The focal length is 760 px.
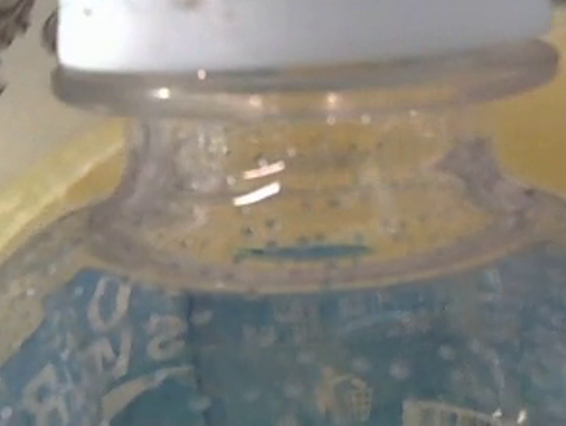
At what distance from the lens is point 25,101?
18.1cm

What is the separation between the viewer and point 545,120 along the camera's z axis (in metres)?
0.175

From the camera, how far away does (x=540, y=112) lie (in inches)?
6.82

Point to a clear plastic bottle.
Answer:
[312,401]

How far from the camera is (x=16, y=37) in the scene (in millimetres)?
166

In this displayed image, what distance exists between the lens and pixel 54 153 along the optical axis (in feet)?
0.570

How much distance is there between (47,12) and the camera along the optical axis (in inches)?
6.48

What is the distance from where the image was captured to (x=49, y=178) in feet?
0.546

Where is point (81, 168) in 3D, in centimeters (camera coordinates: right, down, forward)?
(-4.2, -1.0, 16.4)

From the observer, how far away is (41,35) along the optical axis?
16.9cm
